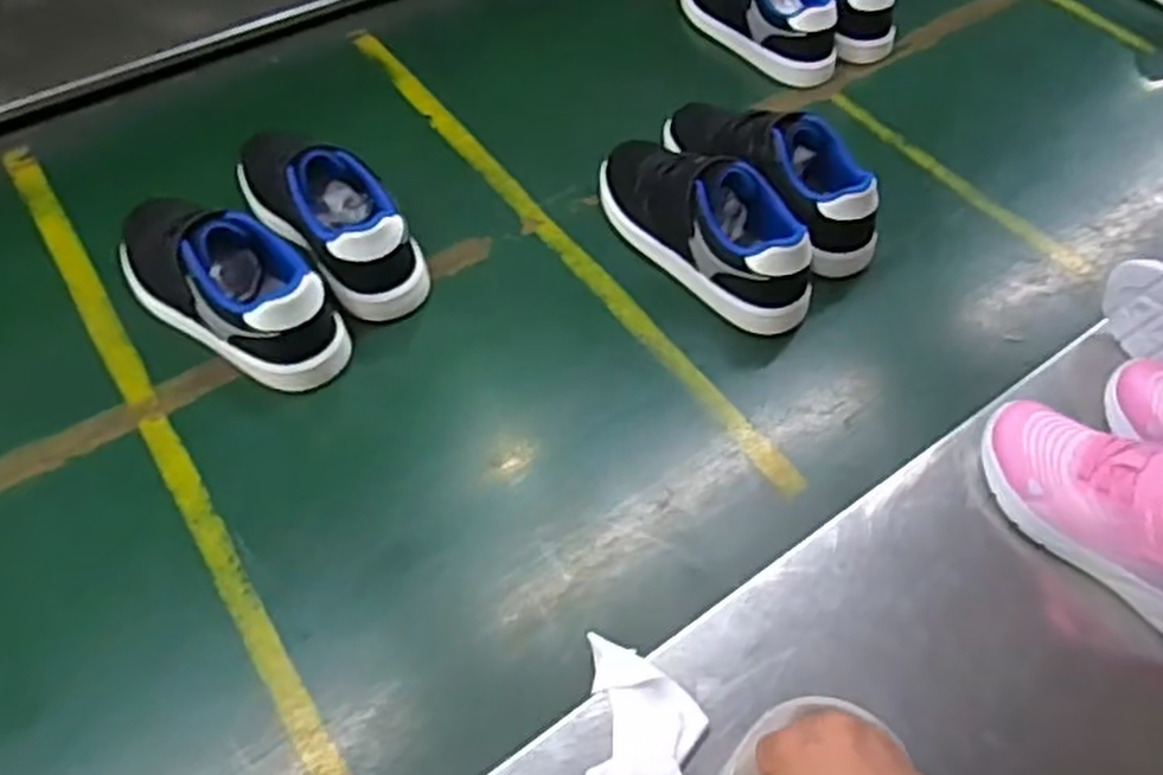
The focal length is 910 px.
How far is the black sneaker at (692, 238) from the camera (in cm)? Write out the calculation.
Edges: (610, 149), (809, 305)
Actual size across the view ≈ 20.9 cm
Size in the image = √((809 - 610)² + (305 - 149)²) = 253 px
Distance = focal length × actual size / size in the image = 910 × 20.9 / 253 = 75.2 cm
